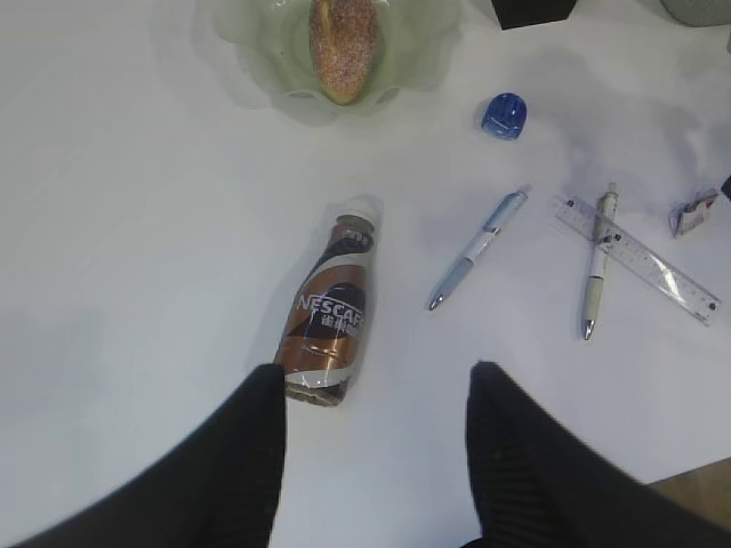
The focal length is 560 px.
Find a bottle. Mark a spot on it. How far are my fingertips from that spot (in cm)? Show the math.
Where the fingertips would meet: pixel (377, 403), depth ≈ 12.0 cm
Bottle: pixel (326, 324), depth ≈ 40.4 cm
Ahead = object depth - fingertip depth = 40.4 - 12.0 = 28.4 cm
Right of the fingertips ≈ -3.2 cm
Down from the fingertips ≈ 1.8 cm
Total distance = √(ahead² + right² + down²) = √(28.4² + (-3.2)² + 1.8²) = 28.6 cm
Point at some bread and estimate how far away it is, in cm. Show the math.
Pixel: (344, 25)
Opposite edges: (311, 52), (374, 52)
Size in pixels = 374 - 311 = 63 px
Physical size ≈ 5.5 cm
Distance from the camera = focal length · physical size / size in pixels = 560 · 5.5 / 63 = 48.9 cm
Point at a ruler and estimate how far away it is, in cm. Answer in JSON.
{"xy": [575, 211], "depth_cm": 50.4}
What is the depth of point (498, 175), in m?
0.515
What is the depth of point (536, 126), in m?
0.533
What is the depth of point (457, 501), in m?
0.425
